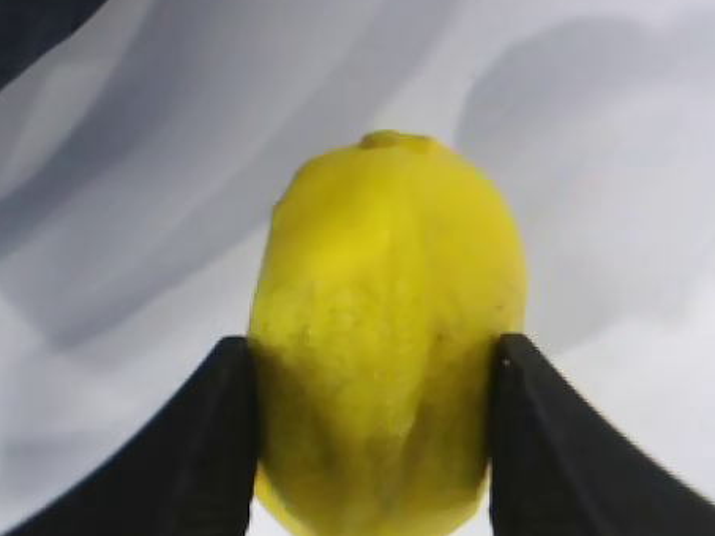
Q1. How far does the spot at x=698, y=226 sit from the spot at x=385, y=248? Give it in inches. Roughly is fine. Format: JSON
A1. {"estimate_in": 4}

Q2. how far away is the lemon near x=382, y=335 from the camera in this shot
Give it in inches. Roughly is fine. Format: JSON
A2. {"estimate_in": 4}

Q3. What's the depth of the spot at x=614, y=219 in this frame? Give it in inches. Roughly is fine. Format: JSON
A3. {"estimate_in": 7}

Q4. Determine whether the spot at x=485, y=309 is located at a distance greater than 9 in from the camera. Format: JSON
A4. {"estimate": false}

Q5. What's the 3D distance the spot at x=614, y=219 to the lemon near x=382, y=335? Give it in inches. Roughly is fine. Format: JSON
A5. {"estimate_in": 3}

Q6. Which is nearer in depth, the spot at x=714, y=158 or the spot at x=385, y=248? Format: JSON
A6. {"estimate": "spot at x=385, y=248"}

